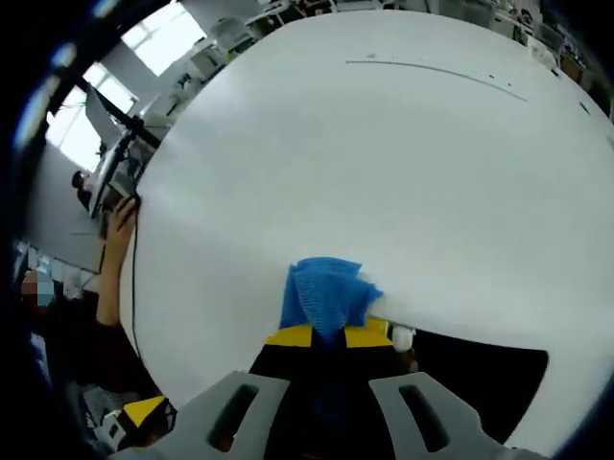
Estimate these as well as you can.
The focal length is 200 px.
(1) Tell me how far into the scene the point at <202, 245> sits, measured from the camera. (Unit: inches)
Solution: Approx. 7.6 in
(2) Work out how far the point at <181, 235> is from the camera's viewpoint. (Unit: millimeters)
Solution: Approx. 213 mm
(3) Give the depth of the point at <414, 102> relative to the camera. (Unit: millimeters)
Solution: Approx. 171 mm
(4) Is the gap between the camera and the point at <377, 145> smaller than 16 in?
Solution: Yes
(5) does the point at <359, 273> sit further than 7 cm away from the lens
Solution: Yes
